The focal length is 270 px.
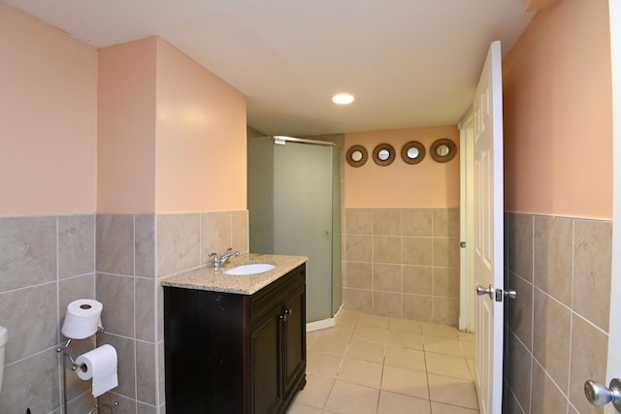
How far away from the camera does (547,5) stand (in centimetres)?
105

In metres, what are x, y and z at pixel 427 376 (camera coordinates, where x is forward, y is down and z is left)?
(2.02, 1.26, -0.87)

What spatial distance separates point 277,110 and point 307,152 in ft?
1.76

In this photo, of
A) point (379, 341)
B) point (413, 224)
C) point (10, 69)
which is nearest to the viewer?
point (10, 69)

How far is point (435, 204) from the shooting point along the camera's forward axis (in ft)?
9.55

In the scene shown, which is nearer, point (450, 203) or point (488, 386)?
point (488, 386)

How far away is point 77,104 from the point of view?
4.47ft

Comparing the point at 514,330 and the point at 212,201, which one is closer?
the point at 514,330

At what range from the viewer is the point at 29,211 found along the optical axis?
1185 millimetres

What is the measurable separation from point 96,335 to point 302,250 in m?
1.69

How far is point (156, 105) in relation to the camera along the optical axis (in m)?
1.33

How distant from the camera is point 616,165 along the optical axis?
521mm

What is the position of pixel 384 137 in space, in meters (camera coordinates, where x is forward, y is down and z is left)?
(3.06, -0.79, -0.84)

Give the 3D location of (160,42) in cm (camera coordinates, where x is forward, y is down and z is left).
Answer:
(135, -82, 75)

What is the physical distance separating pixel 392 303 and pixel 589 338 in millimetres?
2390

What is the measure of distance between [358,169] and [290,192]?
942mm

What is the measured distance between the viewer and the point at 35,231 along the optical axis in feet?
3.94

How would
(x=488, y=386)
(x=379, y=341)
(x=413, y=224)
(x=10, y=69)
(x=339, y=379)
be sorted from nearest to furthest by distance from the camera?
(x=10, y=69) → (x=488, y=386) → (x=339, y=379) → (x=379, y=341) → (x=413, y=224)

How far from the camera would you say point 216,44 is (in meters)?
1.39

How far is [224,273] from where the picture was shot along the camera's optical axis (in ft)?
5.03

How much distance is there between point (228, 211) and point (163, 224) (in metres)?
0.52

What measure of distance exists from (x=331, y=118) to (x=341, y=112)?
0.62 feet

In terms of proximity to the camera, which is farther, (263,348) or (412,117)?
(412,117)
